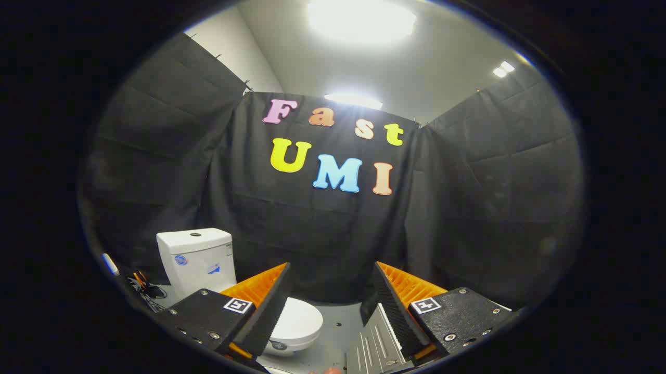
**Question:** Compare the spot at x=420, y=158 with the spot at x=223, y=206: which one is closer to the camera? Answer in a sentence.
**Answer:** Of the spot at x=420, y=158 and the spot at x=223, y=206, the camera is closer to the spot at x=223, y=206.

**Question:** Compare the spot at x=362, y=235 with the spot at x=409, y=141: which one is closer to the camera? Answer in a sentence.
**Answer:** Of the spot at x=362, y=235 and the spot at x=409, y=141, the camera is closer to the spot at x=362, y=235.

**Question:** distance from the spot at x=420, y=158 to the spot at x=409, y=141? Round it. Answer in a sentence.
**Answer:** The vector from the spot at x=420, y=158 to the spot at x=409, y=141 has a length of 0.3 meters.

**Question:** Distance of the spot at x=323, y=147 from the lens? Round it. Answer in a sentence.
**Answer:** From the viewpoint of this photo, the spot at x=323, y=147 is 1.4 meters away.

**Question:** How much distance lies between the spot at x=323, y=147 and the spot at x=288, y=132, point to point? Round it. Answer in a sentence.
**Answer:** In the real scene, the spot at x=323, y=147 and the spot at x=288, y=132 are separated by 0.4 meters, point to point.

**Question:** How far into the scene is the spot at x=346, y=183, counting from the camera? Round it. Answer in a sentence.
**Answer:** Relative to the camera, the spot at x=346, y=183 sits at a depth of 1.4 meters.

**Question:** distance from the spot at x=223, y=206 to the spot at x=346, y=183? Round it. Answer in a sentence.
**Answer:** The spot at x=346, y=183 lies at a distance from the spot at x=223, y=206 of about 1.1 meters.

